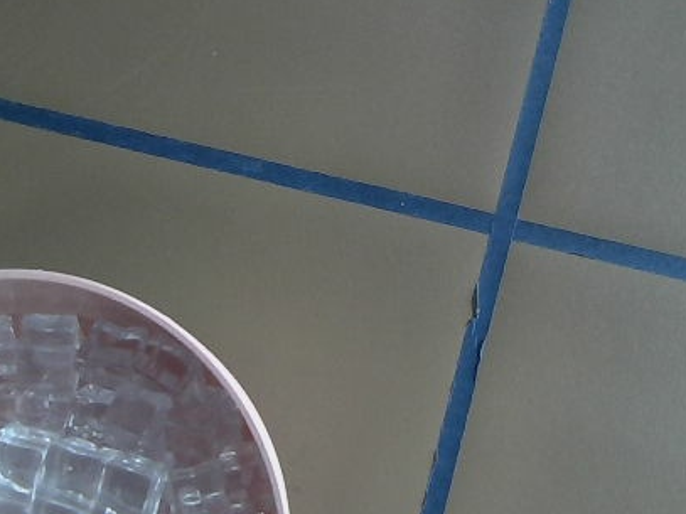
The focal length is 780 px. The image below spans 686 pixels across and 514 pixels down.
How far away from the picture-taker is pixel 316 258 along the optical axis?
0.37 metres

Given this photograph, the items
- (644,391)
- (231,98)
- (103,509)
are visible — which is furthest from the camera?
(231,98)

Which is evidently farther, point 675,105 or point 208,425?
point 675,105

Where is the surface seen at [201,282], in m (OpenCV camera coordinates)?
(-0.067, 0.012, 0.371)

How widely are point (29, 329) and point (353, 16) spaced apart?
0.664 feet

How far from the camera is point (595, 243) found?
352 millimetres

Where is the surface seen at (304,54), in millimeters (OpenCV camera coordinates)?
(-18, -96, 374)

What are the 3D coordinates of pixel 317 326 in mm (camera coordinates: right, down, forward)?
(-12, 32, 364)

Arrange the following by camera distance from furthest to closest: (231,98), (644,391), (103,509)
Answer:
(231,98) → (644,391) → (103,509)

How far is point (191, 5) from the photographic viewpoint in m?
0.38

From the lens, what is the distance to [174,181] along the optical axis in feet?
1.24

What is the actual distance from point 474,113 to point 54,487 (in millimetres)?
242

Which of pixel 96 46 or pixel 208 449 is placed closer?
pixel 208 449

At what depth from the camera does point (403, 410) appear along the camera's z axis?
0.36m

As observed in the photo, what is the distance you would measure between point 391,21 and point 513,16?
0.186 ft

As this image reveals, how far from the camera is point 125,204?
37.8 centimetres

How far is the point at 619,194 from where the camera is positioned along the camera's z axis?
35.3 centimetres

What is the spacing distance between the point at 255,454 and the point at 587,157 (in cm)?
19.8

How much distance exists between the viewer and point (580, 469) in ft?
1.14

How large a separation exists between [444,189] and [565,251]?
2.47 inches

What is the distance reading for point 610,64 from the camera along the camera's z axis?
1.172 ft

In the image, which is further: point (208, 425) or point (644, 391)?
point (644, 391)

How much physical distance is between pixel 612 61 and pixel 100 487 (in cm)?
28.9
